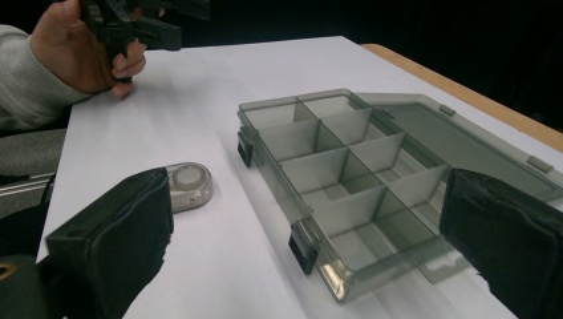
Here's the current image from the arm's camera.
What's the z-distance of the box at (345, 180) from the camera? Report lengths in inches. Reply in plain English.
It's 10.0in away.
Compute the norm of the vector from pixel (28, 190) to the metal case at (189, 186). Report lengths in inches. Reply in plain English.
50.5in
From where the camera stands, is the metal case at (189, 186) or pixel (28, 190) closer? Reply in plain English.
The metal case at (189, 186) is closer to the camera.
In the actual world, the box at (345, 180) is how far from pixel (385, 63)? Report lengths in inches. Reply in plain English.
Roughly 13.9in in a straight line.
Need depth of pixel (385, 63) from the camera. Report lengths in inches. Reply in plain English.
20.5in, roughly.
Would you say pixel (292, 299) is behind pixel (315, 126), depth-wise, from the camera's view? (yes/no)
no
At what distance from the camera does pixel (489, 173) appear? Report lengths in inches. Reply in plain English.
Maybe 11.2in.
